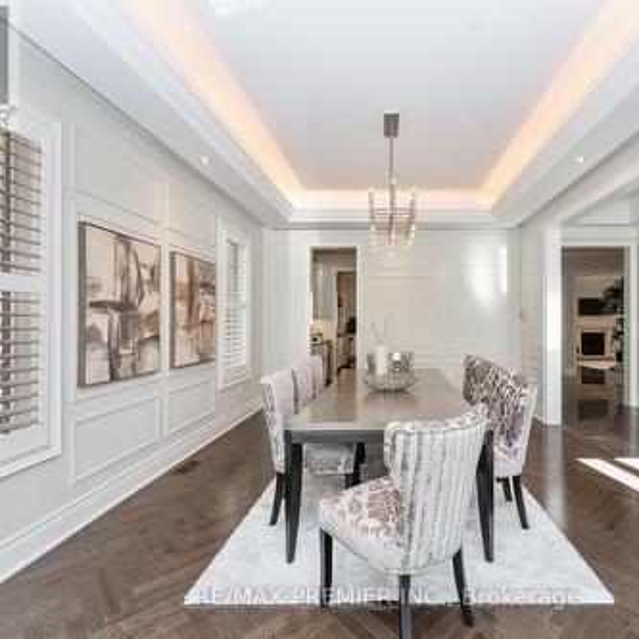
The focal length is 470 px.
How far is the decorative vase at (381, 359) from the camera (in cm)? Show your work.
Edge pixels: (381, 344), (381, 375)
Physical size ~ 23.9 cm
Apparent size = 375 - 344 = 31 px
Depth = focal length * physical size / apparent size = 470 * 23.9 / 31 = 362.4 cm
